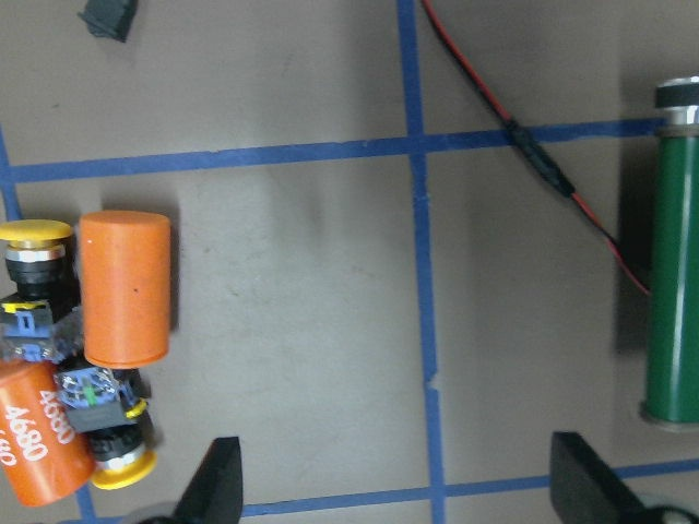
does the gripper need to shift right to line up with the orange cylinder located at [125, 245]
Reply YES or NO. NO.
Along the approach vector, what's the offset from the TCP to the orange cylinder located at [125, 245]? 108 millimeters.
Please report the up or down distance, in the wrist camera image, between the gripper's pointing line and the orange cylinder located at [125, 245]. Up: 55 millimeters.
